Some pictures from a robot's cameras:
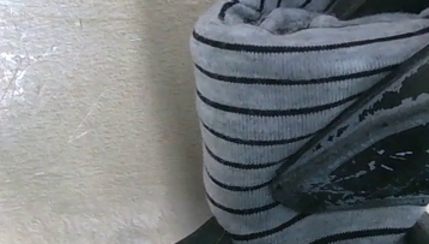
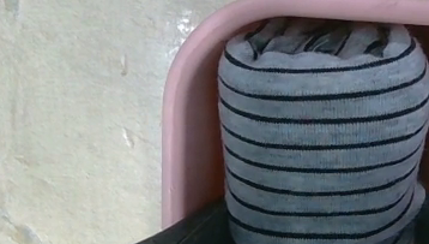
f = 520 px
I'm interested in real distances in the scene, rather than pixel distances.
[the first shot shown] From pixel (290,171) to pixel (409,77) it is one inch.
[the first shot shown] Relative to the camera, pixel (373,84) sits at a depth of four inches.
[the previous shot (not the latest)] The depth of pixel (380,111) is three inches.
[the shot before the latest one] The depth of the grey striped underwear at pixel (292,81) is four inches.
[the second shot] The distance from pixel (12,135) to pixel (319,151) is seven inches.
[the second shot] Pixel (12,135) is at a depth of ten inches.
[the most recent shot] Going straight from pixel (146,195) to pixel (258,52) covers five inches.
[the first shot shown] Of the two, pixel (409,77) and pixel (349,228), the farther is pixel (349,228).
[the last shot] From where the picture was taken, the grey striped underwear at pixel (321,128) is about four inches away.
